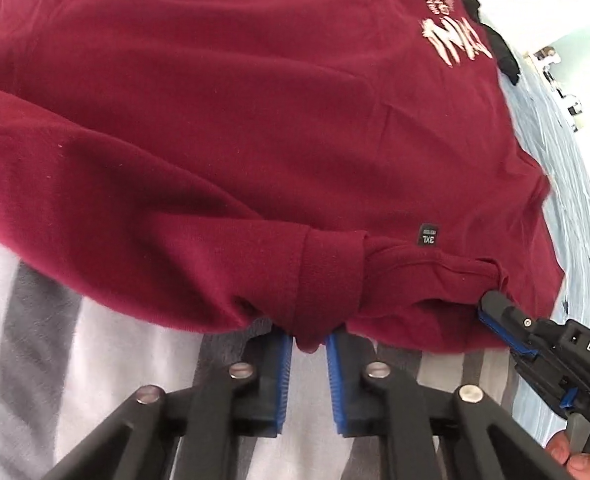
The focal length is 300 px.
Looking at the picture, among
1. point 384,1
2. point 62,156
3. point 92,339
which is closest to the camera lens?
point 62,156

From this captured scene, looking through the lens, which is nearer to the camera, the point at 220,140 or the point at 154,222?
the point at 154,222

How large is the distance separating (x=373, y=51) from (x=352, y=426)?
25.1 centimetres

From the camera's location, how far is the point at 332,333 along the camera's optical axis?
104 mm

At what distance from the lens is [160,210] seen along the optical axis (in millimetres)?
114

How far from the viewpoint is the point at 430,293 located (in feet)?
0.509

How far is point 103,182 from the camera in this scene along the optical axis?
98 millimetres

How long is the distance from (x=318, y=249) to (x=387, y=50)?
0.214m

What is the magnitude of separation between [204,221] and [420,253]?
107mm

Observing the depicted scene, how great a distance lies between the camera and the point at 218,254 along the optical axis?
0.106m

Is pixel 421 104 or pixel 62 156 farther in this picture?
pixel 421 104

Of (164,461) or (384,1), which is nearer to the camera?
(164,461)

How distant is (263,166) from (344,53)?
0.390 feet

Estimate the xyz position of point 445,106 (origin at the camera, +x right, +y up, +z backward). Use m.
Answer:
(0.141, 0.126, -0.246)

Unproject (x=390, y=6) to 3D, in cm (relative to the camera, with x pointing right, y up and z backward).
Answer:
(9.9, 25.2, -25.0)

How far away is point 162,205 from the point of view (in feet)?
0.377

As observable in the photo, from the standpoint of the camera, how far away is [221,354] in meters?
0.138

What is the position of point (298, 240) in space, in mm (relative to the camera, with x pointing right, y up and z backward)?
(1, 0, -107)

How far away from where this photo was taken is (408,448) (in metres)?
0.050

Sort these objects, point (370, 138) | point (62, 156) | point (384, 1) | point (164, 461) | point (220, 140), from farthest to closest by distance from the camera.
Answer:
point (384, 1) > point (370, 138) > point (220, 140) > point (62, 156) > point (164, 461)

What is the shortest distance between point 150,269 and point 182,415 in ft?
0.201

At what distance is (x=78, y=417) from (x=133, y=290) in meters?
0.068

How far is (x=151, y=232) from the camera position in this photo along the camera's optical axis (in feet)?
0.364
